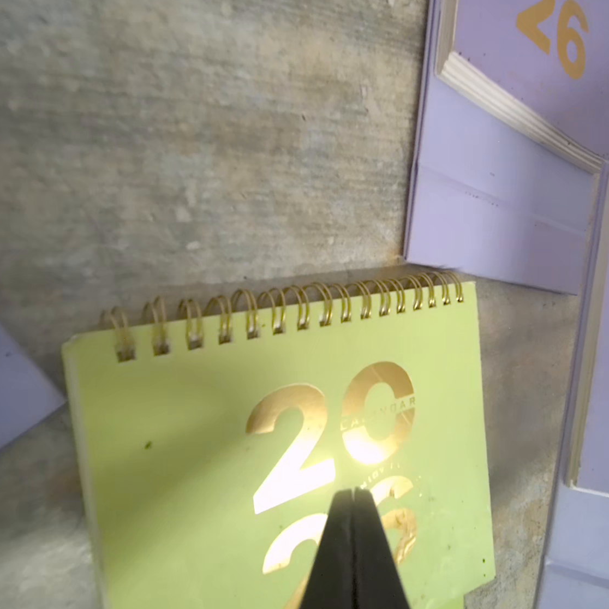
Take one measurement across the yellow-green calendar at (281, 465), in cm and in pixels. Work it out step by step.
True span ~ 15.3 cm
Opposite edges: (81, 479), (486, 452)
Apparent span = sqrt((486 - 81)**2 + (479 - 452)**2) = 406 px
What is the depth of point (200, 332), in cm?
10.5
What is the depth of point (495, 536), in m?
0.217
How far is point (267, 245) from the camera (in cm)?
12.7
